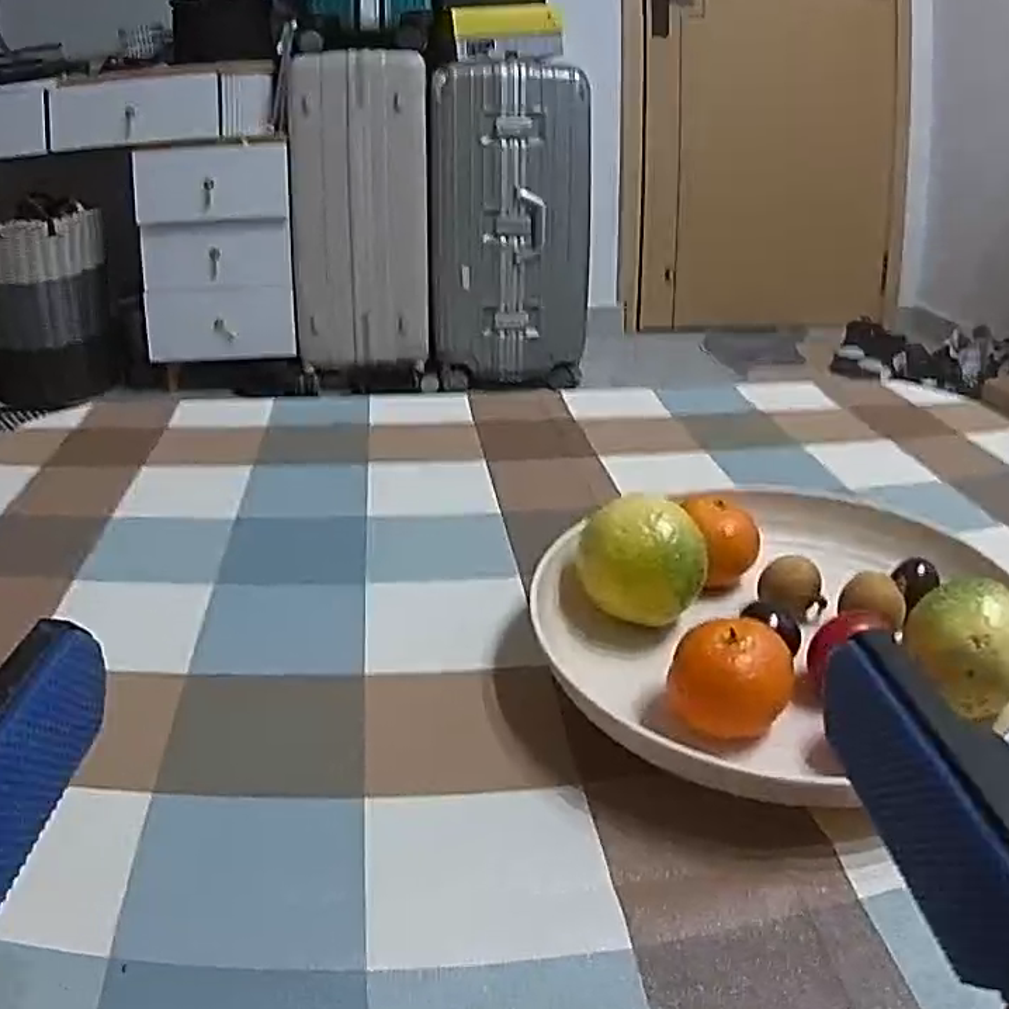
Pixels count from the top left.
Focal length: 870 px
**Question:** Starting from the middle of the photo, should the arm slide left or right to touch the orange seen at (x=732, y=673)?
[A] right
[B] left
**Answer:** [A] right

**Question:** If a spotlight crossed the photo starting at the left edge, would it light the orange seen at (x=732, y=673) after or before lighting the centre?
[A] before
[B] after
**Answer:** [B] after

